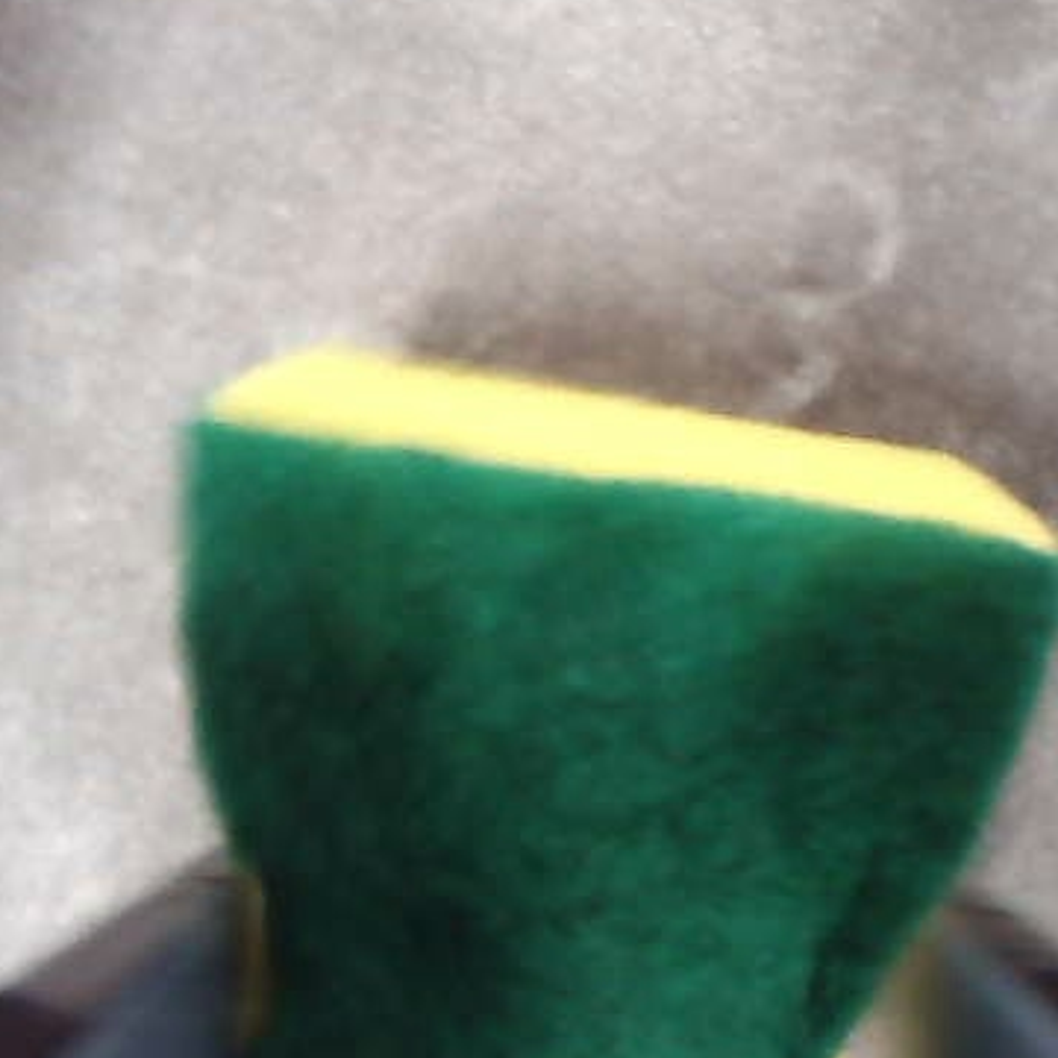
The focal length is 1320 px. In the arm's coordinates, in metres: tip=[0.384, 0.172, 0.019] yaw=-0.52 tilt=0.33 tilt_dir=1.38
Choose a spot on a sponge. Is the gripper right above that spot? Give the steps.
Sponge: pixel (612, 709)
Going straight down, the gripper lands at: (565, 866)
Offset right in the picture ≈ 0.006 m
Offset up in the picture ≈ 0.020 m
Picture right, in the arm's axes = (cos(yaw), sin(yaw)) = (cos(-0.52), sin(-0.52)) = (0.868, -0.497)
Picture up, in the arm's axes = (-sin(yaw), cos(yaw)) = (0.497, 0.868)
Move = offset right × picture right + offset up × picture up = 0.006 × (0.868, -0.497) + 0.020 × (0.497, 0.868) = (0.015, 0.014) m
Target = tip + move = (0.384, 0.172) + (0.015, 0.014) = (0.399, 0.186) m
Distance to move = √(0.015² + 0.014²) = 0.021 m
Lined up (within 0.02 m)? 0.021 ≥ 0.02, so no
